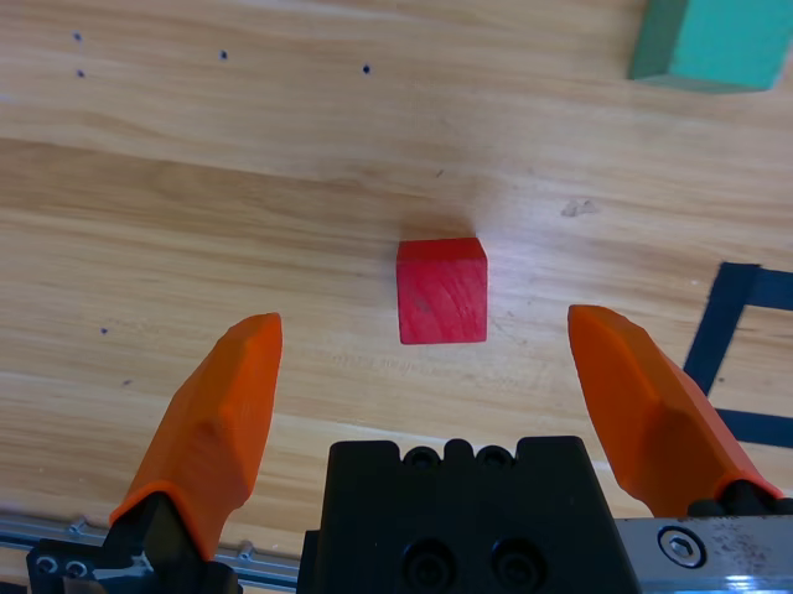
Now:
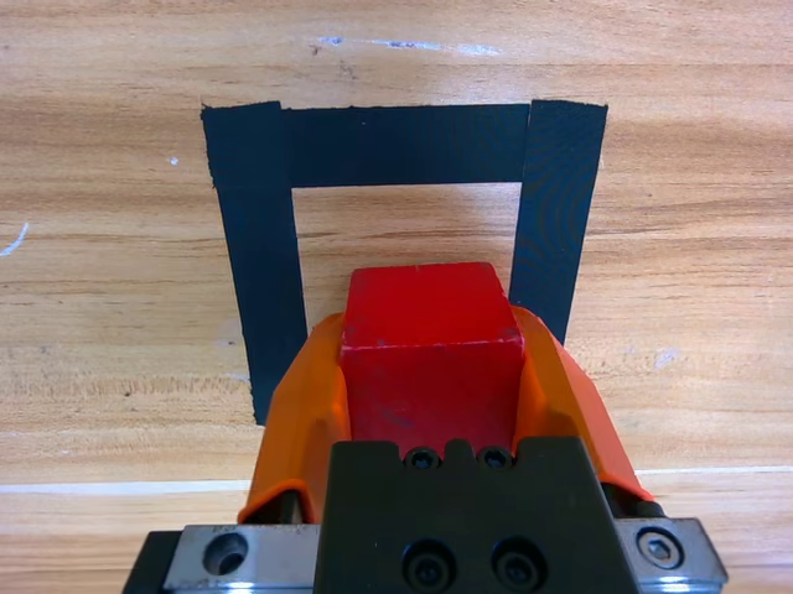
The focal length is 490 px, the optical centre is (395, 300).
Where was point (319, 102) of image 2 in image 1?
[780, 268]
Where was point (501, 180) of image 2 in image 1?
out of view
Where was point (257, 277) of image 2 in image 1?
[704, 346]
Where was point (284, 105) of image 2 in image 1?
[762, 267]
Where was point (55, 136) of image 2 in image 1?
[642, 262]
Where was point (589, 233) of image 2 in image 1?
out of view
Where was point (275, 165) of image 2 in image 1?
[743, 293]
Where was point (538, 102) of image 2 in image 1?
out of view
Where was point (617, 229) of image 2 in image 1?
out of view
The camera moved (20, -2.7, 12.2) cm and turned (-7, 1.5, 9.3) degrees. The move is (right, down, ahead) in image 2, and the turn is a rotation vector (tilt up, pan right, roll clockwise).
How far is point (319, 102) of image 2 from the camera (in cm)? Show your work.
Match in image 1: (780, 268)
Lens distortion: small
With the camera's turn undone = (780, 268) rotated by (7, -1.5, -9.3) degrees = (753, 147)
Shift in x = 753 - 319 = 434 px
Pixels from centre = 753 - 395 = 358 px
Depth = (focal length * move right - pixels from centre * move ahead) / shift = (490 * 20 - 358 * 12.2) / 434 = (9800 - 4367.6) / 434 = 5432.4 / 434 = 12.5 cm
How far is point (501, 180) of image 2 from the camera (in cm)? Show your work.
Match in image 1: out of view, so can't triangulate
Depth by eye ≈ 13.1 cm
